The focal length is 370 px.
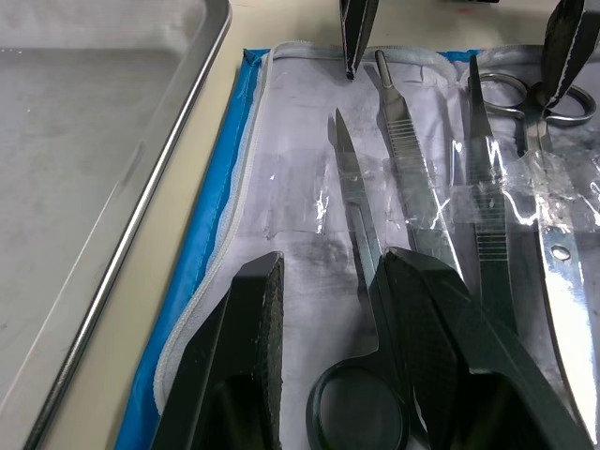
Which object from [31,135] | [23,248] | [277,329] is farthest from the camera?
[31,135]

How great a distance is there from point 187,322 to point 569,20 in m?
0.167

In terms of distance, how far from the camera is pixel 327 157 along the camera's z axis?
0.451 ft

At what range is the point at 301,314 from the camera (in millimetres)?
105

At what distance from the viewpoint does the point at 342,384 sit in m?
0.091

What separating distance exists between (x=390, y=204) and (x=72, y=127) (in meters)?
0.155

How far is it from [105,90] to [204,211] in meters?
0.114

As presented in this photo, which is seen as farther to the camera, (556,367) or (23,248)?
(23,248)

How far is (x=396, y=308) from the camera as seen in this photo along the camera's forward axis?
0.091 meters

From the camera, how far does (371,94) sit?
15.4cm

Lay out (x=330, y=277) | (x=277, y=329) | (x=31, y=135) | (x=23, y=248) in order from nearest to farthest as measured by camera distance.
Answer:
(x=277, y=329) → (x=330, y=277) → (x=23, y=248) → (x=31, y=135)

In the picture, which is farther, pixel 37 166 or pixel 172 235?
pixel 37 166

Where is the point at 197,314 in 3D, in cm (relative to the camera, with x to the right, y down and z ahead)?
(-2.9, 2.5, 10.2)

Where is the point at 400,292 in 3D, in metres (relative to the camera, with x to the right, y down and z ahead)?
(0.024, 0.017, 0.087)

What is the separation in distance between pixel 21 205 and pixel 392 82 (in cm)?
16.5

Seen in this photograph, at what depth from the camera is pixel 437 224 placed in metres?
0.112

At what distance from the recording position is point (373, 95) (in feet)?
0.502

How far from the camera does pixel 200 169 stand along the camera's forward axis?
14.8 cm

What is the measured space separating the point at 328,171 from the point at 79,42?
0.178m

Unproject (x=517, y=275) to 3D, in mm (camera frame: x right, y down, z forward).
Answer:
(59, 14, 100)

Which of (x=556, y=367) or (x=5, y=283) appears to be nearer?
(x=556, y=367)

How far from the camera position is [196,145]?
0.507ft

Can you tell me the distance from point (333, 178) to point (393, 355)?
65 millimetres
